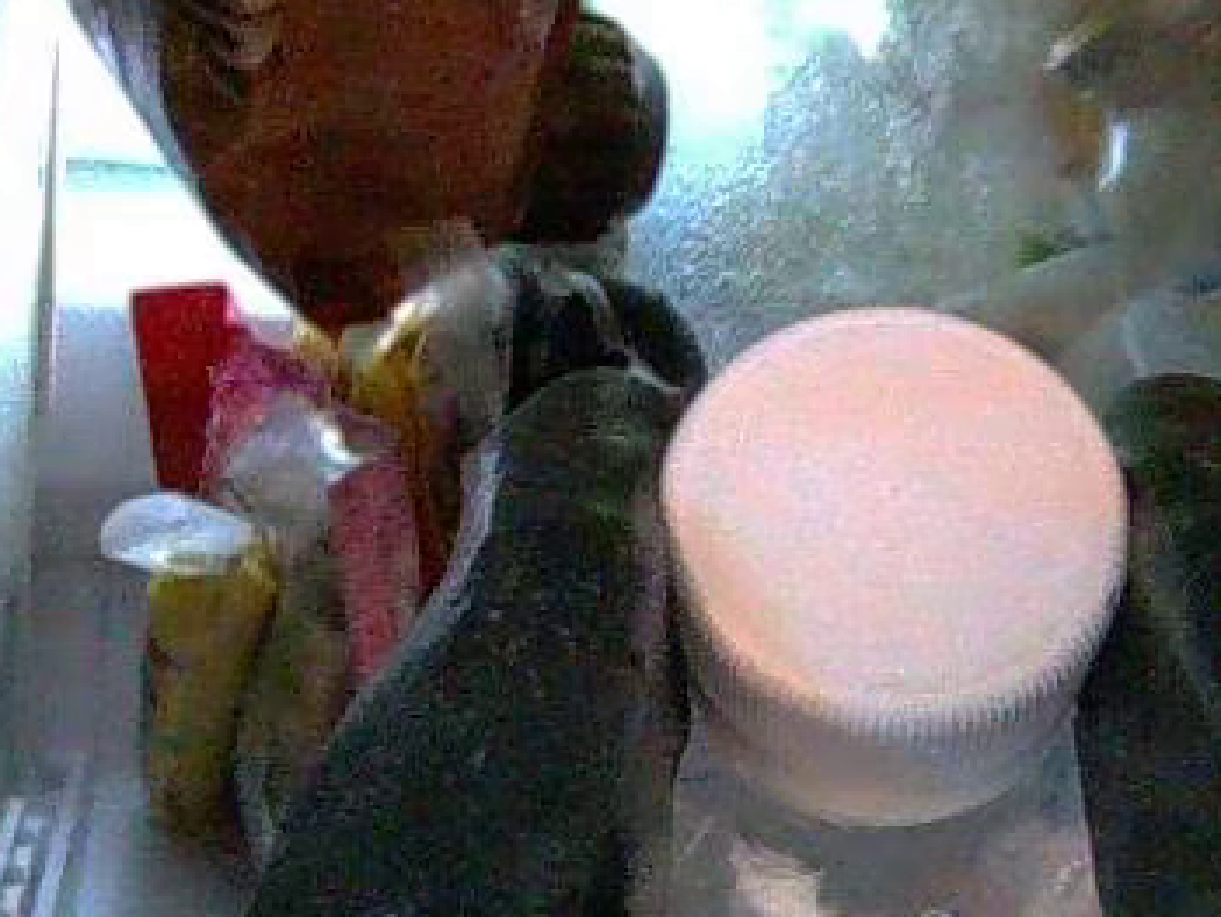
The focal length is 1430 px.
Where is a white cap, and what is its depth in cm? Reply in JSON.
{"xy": [891, 493], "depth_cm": 8.5}
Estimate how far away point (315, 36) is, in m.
0.296
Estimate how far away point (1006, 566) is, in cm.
8.2
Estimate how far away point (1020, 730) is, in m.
0.082
